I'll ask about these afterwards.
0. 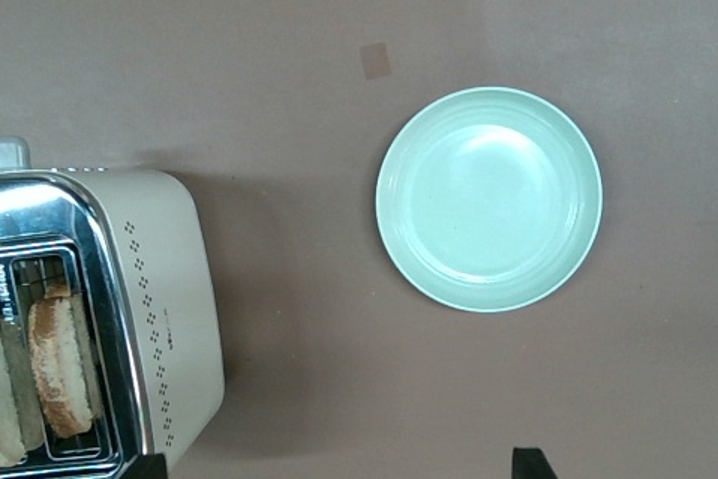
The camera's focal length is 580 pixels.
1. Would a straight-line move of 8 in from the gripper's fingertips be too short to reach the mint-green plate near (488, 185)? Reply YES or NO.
YES
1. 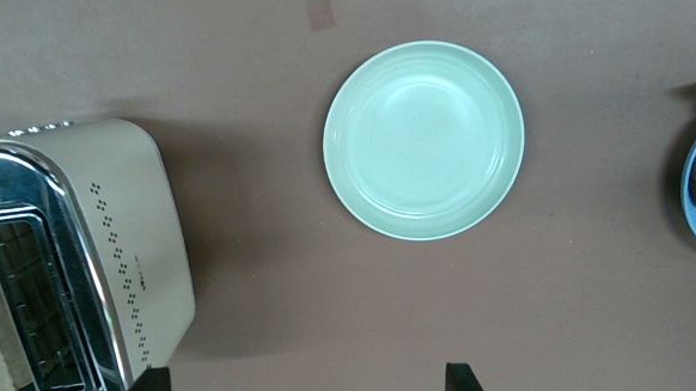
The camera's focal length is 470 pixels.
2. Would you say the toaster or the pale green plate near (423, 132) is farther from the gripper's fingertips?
the pale green plate
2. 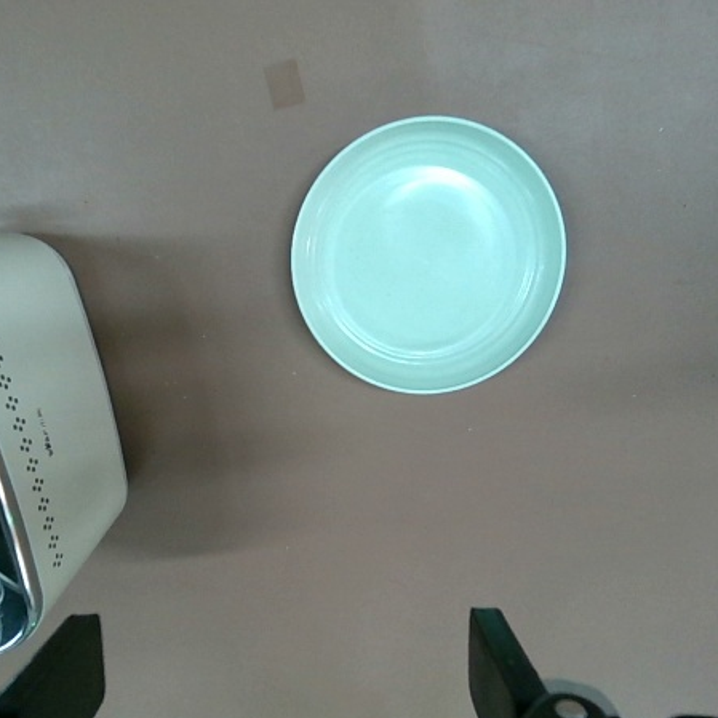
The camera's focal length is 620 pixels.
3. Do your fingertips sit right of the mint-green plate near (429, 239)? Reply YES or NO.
NO
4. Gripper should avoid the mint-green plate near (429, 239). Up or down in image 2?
down
